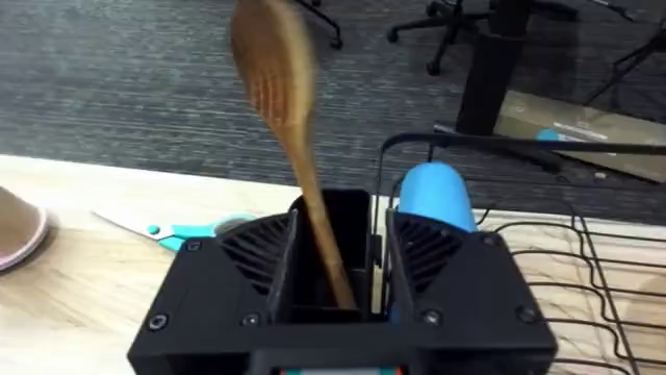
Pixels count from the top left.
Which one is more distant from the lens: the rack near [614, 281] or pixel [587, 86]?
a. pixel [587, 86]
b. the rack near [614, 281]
a

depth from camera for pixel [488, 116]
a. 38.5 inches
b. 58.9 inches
b

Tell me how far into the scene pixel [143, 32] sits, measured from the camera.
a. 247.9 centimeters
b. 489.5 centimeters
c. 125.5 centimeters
a

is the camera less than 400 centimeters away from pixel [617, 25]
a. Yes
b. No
a

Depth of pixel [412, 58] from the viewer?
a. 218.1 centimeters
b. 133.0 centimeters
a

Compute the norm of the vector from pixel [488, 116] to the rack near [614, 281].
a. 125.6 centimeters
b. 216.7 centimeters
a

